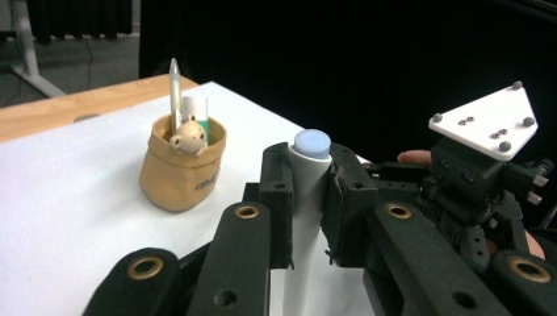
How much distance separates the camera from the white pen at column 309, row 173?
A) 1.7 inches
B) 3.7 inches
B

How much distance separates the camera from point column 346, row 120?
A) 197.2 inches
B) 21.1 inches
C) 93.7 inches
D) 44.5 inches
D

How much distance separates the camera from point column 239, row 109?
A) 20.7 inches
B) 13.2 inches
A

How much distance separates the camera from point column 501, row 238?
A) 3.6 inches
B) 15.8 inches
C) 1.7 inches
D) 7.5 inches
D

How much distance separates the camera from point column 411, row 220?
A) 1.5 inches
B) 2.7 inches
B

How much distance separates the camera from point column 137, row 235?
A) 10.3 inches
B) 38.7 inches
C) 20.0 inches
A

